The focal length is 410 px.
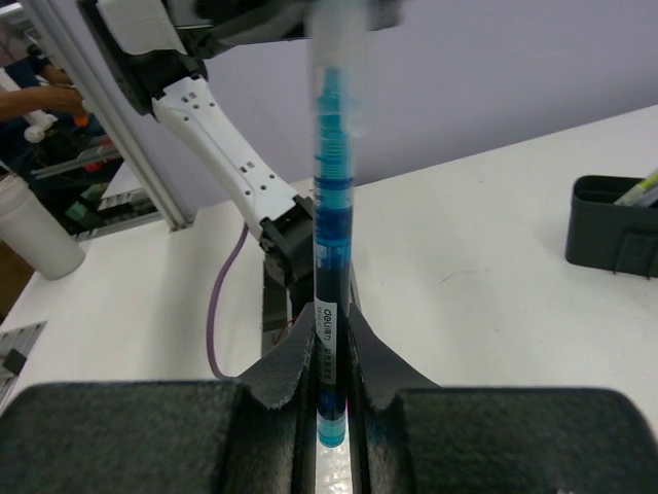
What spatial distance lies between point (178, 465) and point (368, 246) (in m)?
0.583

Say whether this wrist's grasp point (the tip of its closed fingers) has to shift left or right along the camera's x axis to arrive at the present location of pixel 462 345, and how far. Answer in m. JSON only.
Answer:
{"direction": "right", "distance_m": 0.142}

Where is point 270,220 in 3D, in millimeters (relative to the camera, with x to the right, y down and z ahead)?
(-71, -35, 434)

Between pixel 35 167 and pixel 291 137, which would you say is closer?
pixel 291 137

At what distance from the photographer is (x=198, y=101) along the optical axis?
1.462 feet

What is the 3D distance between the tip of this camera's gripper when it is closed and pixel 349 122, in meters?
0.080

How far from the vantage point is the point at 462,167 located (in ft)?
2.273

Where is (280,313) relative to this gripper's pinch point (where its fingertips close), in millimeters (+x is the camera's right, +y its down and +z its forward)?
(-75, 63, 397)

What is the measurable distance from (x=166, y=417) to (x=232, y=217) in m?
0.731

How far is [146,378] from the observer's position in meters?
0.527

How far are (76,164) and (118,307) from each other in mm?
846

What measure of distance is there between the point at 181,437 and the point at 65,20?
0.713 m

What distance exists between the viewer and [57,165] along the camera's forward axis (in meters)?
1.276

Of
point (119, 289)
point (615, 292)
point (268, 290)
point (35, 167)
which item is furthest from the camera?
point (35, 167)

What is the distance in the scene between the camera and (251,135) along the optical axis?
0.697 meters

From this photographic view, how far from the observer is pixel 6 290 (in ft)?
5.094

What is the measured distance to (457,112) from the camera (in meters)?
0.706

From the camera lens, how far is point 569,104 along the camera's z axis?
71.5 cm

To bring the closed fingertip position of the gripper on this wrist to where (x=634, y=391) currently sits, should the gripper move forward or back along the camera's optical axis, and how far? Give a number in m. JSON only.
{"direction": "forward", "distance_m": 0.226}

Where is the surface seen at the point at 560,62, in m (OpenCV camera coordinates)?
(0.372, -0.318, 0.665)

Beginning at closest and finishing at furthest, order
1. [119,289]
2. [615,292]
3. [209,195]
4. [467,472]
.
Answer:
[467,472] → [615,292] → [119,289] → [209,195]

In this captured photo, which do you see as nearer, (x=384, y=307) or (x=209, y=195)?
(x=384, y=307)

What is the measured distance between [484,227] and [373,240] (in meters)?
0.161

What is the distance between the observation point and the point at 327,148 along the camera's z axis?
86 mm

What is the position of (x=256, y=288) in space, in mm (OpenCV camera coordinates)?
(-118, 52, 594)

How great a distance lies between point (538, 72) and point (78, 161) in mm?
1284

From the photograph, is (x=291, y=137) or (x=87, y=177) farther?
(x=87, y=177)
